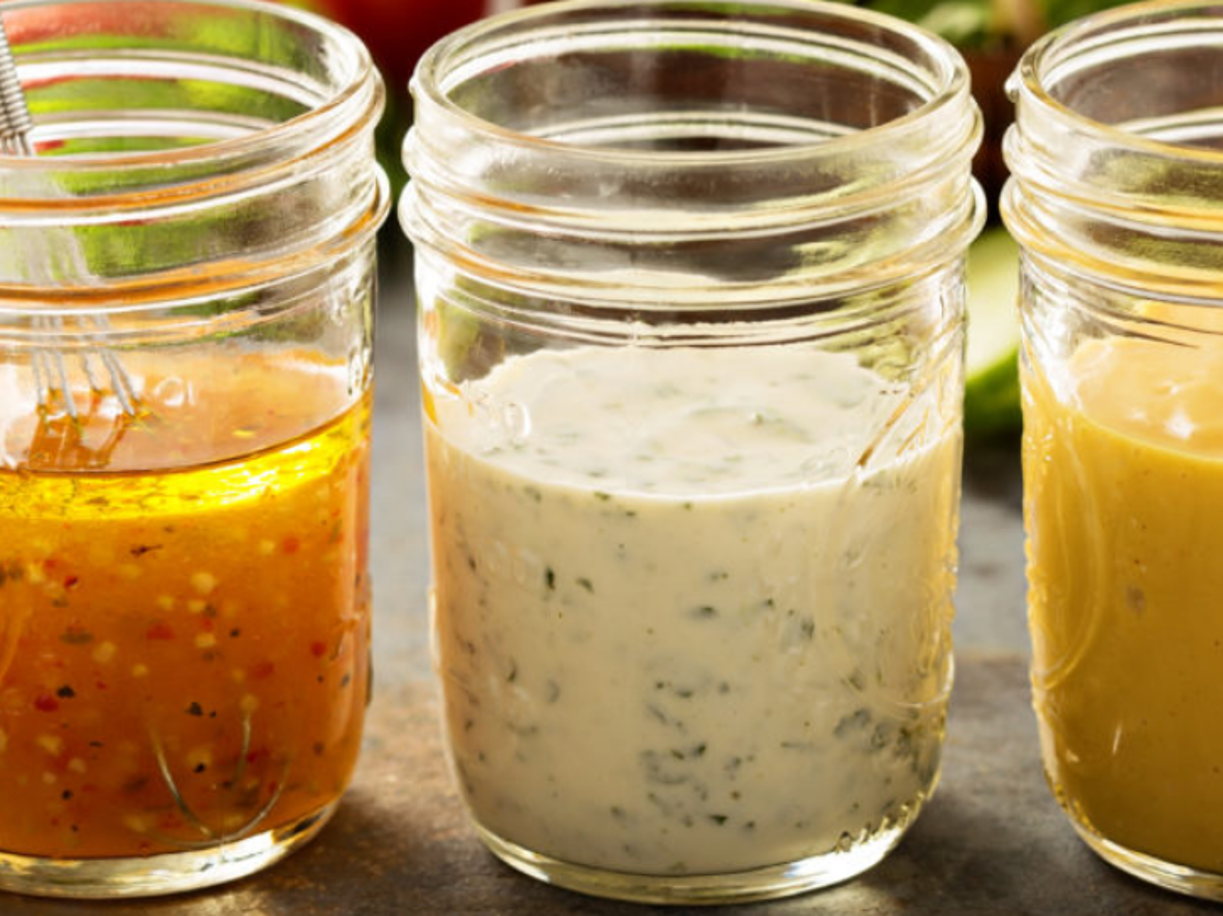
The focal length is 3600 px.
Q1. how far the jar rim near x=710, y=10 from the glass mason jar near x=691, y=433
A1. ~6.5 centimeters

